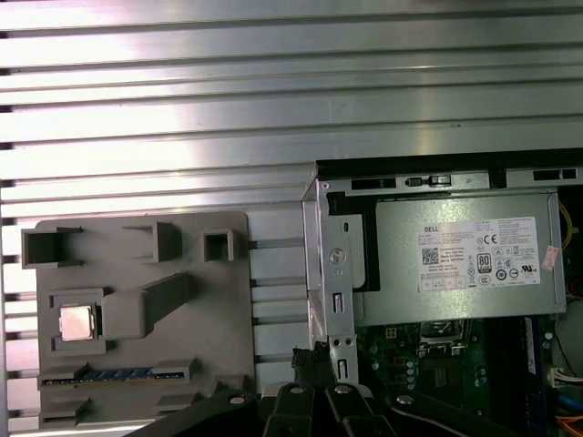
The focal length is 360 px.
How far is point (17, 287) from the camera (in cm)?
37.5
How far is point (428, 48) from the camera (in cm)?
39.4
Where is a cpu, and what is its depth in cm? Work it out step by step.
Location: (78, 323)
Edge pixels: (59, 323), (94, 323)
Size in pixels = 94 - 59 = 35 px
True size ≈ 3.4 cm
Distance from the camera = focal length · true size / size in pixels = 360 · 3.4 / 35 = 35.0 cm
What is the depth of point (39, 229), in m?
0.334
